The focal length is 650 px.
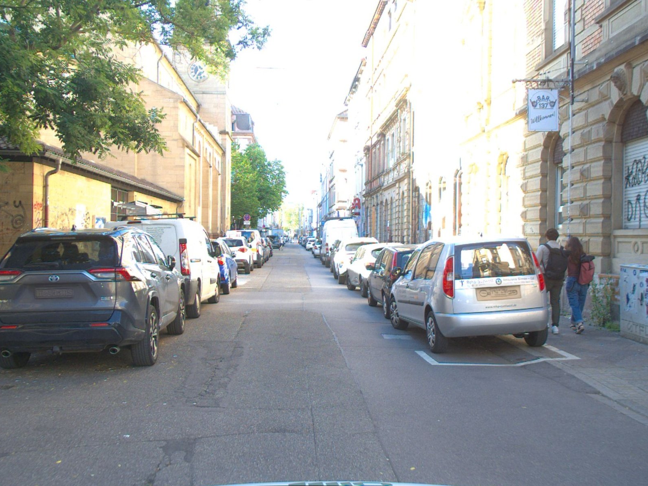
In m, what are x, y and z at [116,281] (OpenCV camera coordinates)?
(-2.34, 0.41, 7.30)

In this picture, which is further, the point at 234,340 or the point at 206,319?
the point at 206,319

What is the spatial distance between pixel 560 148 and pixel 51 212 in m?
12.9

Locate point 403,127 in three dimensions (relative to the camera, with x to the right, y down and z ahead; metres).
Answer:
(4.18, -5.79, 34.56)

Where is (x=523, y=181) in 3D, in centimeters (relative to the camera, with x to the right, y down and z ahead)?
(513, -152, 1698)

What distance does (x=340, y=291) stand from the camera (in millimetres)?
21037

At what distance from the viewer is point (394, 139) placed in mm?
39476

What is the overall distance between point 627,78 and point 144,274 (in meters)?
8.59

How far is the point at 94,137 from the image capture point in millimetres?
9528

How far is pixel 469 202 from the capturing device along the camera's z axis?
22025 millimetres

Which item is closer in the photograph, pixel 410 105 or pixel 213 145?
pixel 410 105

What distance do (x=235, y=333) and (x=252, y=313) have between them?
9.73 feet

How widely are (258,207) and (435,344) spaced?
6625 centimetres

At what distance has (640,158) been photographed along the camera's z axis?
11.7 metres

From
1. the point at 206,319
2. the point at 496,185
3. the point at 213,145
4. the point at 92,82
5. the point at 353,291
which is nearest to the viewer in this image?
the point at 92,82

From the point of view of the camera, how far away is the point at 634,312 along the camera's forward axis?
10.2 metres

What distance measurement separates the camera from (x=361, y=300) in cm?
1827

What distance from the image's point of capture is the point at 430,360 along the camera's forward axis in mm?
9099

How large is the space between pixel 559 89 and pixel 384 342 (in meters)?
7.17

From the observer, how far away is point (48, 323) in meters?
7.09

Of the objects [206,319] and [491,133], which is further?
[491,133]

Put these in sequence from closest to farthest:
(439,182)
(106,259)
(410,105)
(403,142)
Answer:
(106,259) < (439,182) < (410,105) < (403,142)

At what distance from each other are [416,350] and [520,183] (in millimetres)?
8740
